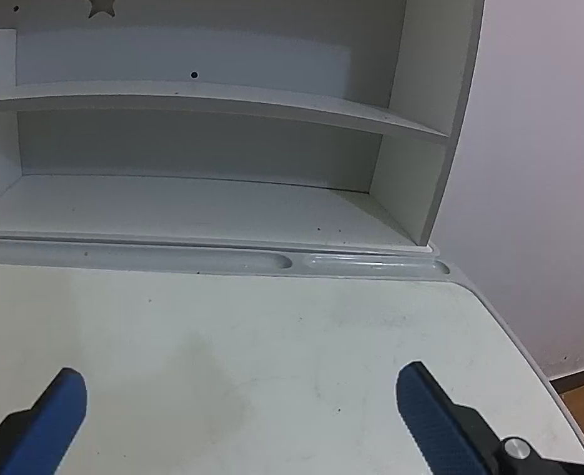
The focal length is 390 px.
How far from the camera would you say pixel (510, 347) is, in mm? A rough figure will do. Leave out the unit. 224
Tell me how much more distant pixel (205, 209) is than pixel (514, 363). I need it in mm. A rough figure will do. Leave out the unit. 130
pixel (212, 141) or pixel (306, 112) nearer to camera pixel (306, 112)
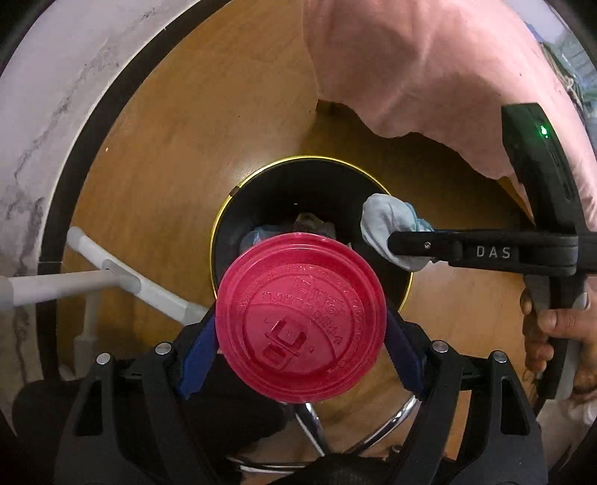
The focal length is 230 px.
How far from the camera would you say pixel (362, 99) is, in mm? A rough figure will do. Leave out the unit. 330
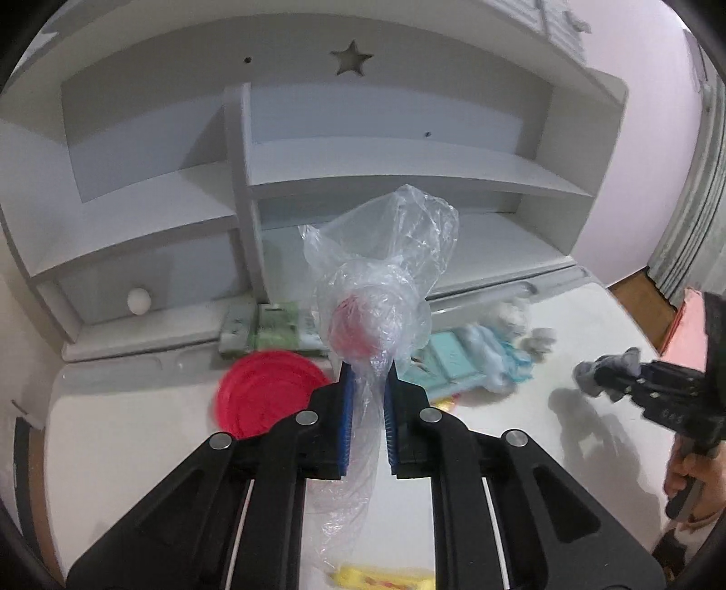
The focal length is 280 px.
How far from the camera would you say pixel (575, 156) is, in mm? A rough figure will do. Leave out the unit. 312
